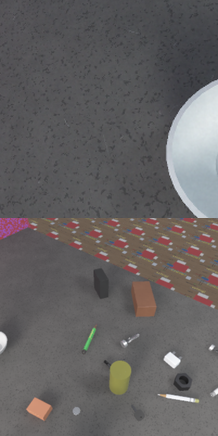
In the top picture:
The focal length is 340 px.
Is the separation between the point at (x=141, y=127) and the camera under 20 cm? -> no
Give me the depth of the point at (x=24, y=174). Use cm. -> 25.9 cm
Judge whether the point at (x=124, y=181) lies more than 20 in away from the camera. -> no
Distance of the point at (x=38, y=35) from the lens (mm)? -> 324 mm
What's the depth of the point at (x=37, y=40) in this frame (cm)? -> 32.1 cm
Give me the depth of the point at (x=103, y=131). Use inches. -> 9.8 in
